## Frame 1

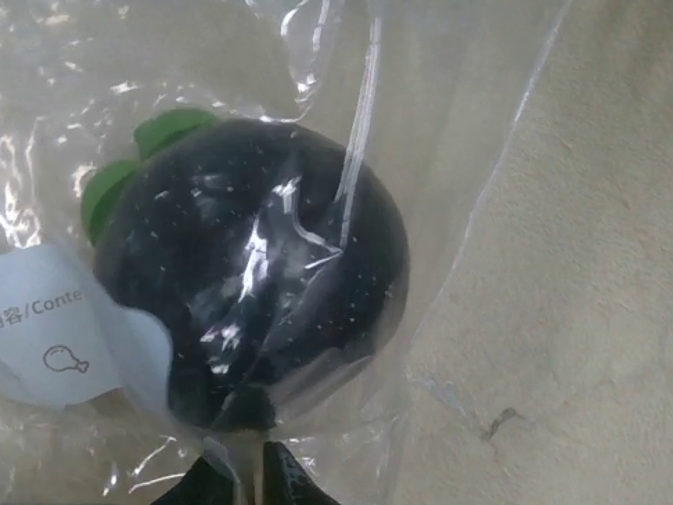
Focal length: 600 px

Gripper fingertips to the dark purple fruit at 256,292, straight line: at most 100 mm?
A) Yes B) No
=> A
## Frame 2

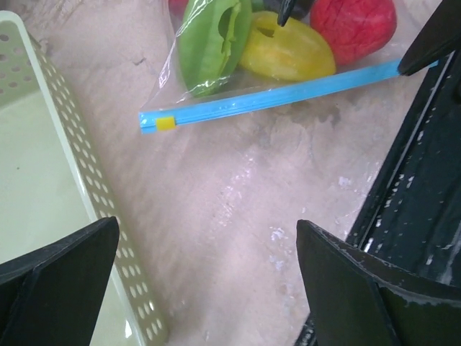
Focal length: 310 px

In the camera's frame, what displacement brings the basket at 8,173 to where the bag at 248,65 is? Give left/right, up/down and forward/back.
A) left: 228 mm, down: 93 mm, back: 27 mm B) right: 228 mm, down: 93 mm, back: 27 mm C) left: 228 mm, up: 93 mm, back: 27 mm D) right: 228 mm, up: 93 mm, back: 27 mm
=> D
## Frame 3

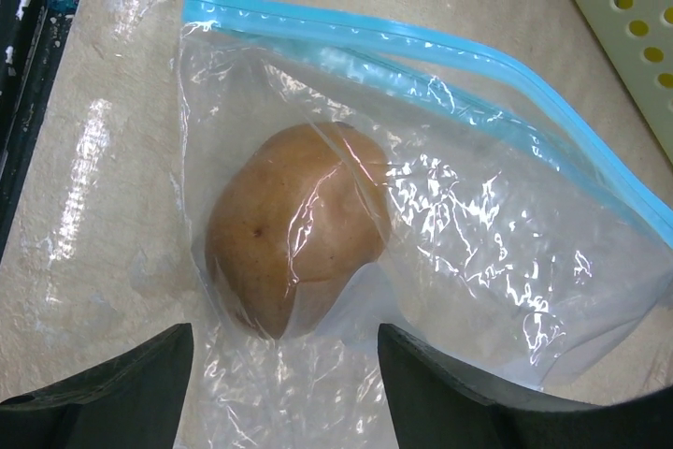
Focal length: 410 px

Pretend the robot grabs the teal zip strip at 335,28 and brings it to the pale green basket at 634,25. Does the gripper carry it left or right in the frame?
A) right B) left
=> A
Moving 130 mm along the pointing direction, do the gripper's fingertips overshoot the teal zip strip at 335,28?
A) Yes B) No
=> A
